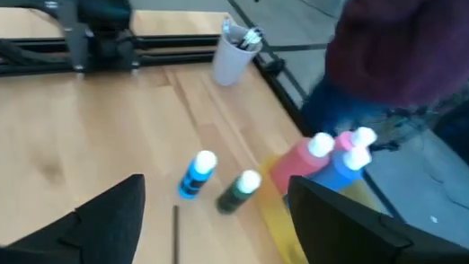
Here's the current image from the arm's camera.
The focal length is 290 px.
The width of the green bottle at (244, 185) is 32 mm.
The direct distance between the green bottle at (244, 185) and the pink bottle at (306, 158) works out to 94 mm.
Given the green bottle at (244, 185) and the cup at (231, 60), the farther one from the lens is the cup.
